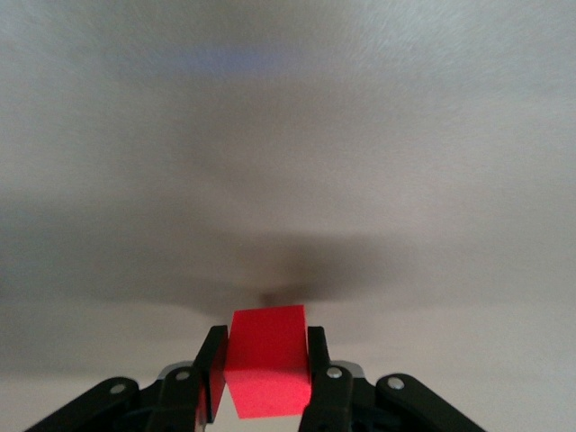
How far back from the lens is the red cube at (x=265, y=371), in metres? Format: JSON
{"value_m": 0.140}
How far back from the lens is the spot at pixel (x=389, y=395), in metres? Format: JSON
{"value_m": 0.103}
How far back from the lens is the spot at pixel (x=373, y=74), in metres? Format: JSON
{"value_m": 0.128}
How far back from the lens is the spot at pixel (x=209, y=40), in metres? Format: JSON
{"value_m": 0.123}
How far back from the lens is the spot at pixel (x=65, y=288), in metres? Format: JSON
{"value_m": 0.178}
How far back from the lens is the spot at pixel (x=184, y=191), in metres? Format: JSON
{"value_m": 0.151}
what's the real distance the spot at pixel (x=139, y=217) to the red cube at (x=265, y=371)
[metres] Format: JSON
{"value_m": 0.087}
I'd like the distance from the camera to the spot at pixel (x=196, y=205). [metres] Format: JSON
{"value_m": 0.155}
